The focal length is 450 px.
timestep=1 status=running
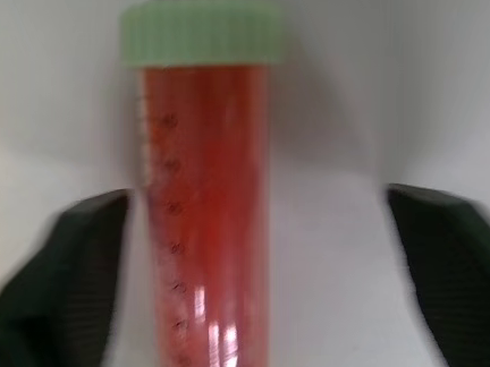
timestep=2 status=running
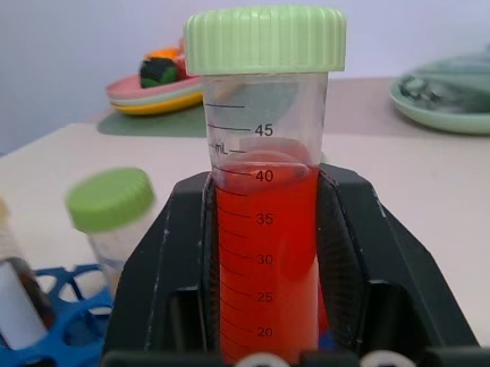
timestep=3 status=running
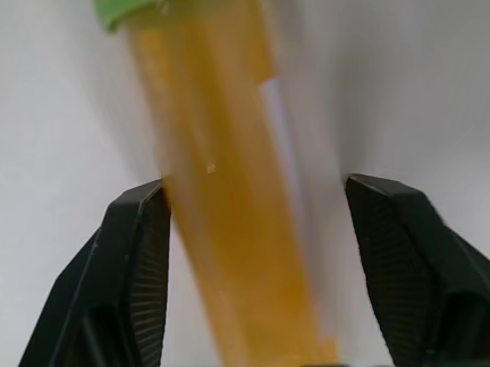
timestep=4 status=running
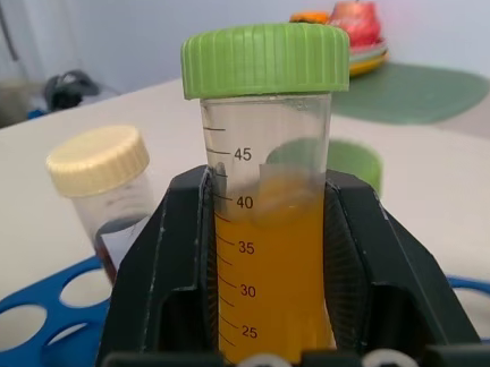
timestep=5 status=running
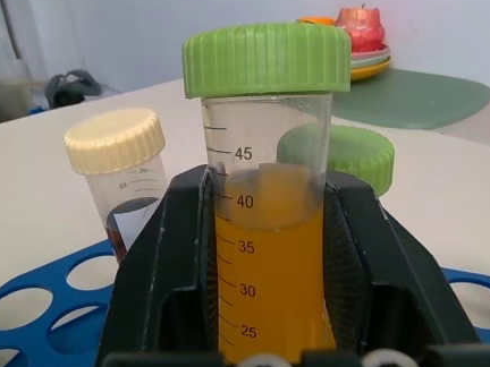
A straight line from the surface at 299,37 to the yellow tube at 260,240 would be 0.039 m long.
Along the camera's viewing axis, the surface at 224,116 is 0.084 m out.
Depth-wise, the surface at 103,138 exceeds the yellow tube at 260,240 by 0.055 m.
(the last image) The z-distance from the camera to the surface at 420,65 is 0.624 m.
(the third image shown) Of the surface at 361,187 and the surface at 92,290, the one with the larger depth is the surface at 361,187.
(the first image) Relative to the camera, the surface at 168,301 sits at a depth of 0.100 m.
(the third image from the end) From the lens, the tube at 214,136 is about 0.080 m away.
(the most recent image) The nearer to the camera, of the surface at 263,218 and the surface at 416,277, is the surface at 416,277.
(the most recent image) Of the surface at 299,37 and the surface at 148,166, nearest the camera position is the surface at 299,37.
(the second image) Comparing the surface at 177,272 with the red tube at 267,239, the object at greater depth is the red tube at 267,239.
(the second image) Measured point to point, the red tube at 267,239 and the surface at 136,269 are 0.033 m apart.
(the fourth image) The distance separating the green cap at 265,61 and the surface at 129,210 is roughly 0.093 m.
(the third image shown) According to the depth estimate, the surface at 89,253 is 0.072 m from the camera.
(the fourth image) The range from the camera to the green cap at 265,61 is 0.074 m.
